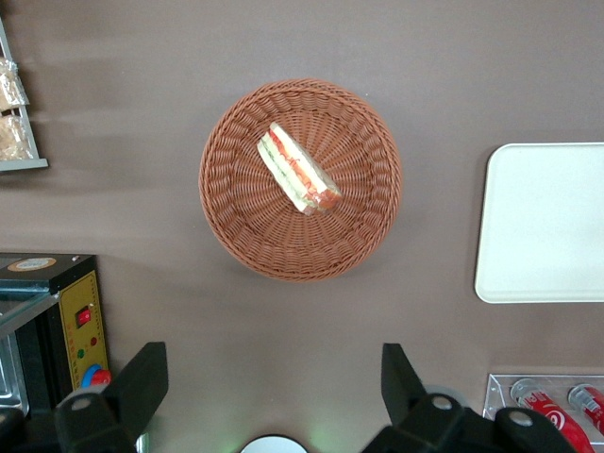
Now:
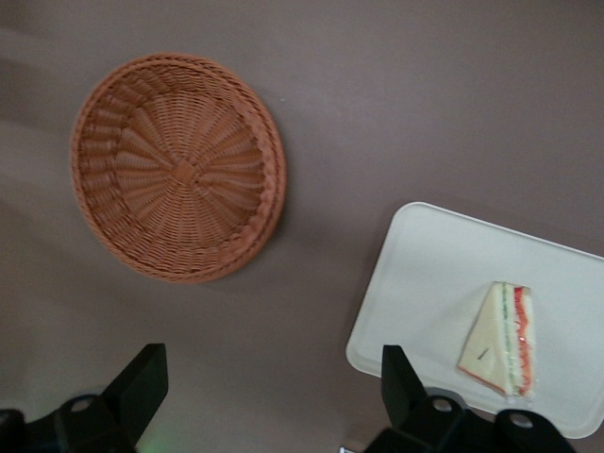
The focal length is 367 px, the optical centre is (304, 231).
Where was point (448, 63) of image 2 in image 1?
[502, 18]
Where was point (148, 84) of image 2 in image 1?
[252, 116]
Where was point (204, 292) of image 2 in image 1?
[337, 282]
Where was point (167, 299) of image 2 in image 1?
[306, 299]
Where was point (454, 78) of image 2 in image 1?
[510, 29]
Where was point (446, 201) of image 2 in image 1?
[528, 136]
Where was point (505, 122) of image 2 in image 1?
[563, 52]
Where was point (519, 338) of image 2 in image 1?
out of view
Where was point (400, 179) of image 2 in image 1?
[484, 130]
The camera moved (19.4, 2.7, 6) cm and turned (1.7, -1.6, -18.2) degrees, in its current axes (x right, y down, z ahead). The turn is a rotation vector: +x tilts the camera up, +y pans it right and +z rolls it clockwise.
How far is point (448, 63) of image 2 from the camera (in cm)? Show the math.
Same point in image 1: (502, 18)
Lens distortion: small
Without the rotation = (502, 18) rotated by (-1.7, 1.6, 18.2) degrees = (568, 102)
Disparity in x = 568 - 448 = 120 px
Pixels from centre = 568 - 304 = 264 px
Depth = (focal length · move right - pixels from centre · move ahead) / disparity = (367 · 19.4 - 264 · 6) / 120 = (7119.8 - 1584) / 120 = 5535.8 / 120 = 46.1 cm
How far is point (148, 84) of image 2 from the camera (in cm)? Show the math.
Same point in image 1: (252, 116)
Lens distortion: small
Without the rotation = (252, 116) rotated by (-1.7, 1.6, 18.2) degrees = (299, 119)
Disparity in x = 299 - 148 = 151 px
Pixels from centre = 299 - 304 = -5 px
Depth = (focal length · move right - pixels from centre · move ahead) / disparity = (367 · 19.4 - (-5) · 6) / 151 = (7119.8 - (-30)) / 151 = 7149.8 / 151 = 47.3 cm
